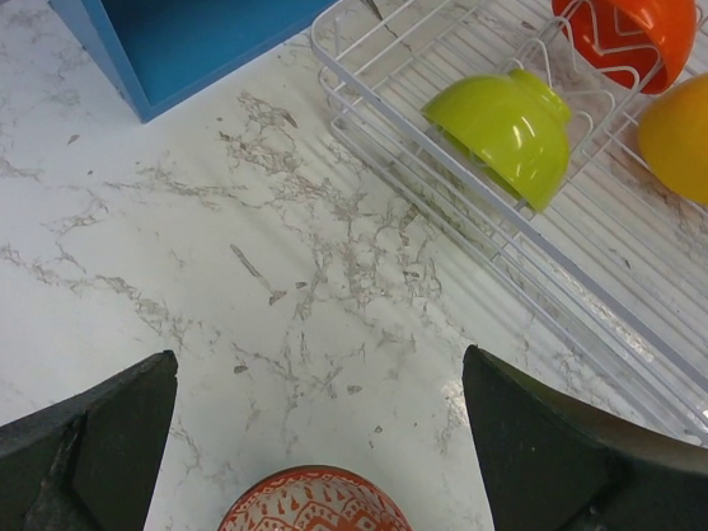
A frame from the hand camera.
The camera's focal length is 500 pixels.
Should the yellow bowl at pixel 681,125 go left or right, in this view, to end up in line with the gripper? left
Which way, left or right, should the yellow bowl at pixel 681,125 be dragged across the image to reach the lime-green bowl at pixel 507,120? left
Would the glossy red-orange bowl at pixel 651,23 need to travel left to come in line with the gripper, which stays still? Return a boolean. true
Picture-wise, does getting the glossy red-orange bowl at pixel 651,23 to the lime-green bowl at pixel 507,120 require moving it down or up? down
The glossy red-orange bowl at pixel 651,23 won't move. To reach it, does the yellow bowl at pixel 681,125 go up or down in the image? up
